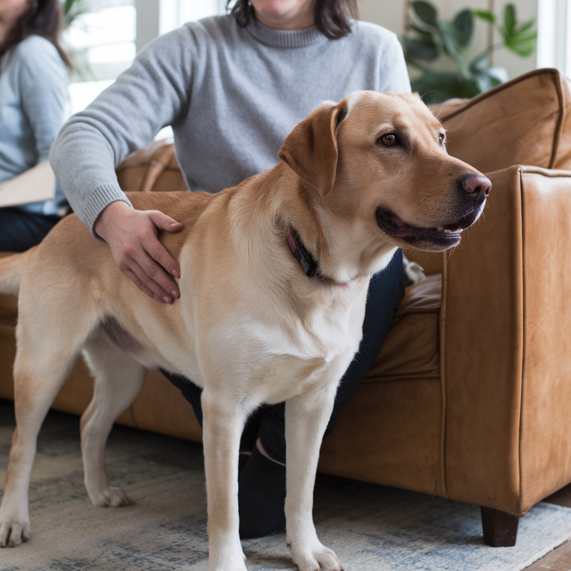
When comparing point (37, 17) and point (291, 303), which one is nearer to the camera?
point (291, 303)

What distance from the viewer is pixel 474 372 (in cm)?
141

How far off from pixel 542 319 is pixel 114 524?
1083mm

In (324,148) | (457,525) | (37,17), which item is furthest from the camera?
(37,17)

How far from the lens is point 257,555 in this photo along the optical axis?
1.42 m

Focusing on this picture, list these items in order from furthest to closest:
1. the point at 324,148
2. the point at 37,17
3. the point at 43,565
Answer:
the point at 37,17, the point at 43,565, the point at 324,148

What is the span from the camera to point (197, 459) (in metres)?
2.15

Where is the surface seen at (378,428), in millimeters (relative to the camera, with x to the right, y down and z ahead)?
(220, 340, 1577)

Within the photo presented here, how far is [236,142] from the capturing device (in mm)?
1647

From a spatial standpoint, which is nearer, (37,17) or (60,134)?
(60,134)

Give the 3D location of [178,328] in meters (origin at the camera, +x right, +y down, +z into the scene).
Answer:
(-0.22, 0.09, 1.38)

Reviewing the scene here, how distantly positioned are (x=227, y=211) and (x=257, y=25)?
0.67m

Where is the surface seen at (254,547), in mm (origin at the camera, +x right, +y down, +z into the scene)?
(-68, 580, 1462)

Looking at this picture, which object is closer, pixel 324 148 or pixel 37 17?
pixel 324 148

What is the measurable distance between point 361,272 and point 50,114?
2.05 m

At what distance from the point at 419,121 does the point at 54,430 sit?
193 centimetres

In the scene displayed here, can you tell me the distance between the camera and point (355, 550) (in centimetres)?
143

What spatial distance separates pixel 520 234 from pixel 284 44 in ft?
2.58

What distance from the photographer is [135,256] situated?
4.47 feet

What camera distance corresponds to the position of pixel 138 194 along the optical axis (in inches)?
62.7

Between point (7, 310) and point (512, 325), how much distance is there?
1.87 metres

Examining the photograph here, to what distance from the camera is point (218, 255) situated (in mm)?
1264

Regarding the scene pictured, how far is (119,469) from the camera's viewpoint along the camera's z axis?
202 centimetres
